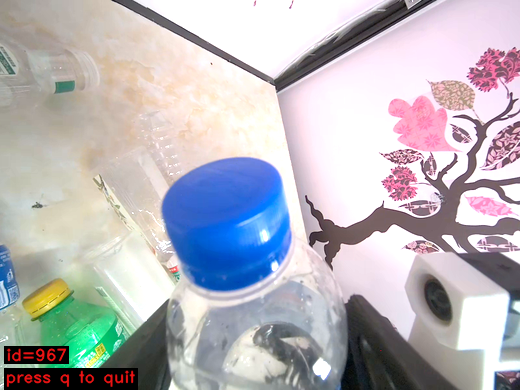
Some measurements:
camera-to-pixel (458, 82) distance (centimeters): 48.3
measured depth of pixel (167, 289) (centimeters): 32.1
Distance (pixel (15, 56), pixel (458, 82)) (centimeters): 74.8
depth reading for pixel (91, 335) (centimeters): 21.3
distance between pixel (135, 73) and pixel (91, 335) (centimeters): 33.2
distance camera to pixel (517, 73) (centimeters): 42.9
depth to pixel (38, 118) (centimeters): 24.6
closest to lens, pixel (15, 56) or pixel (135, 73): pixel (15, 56)
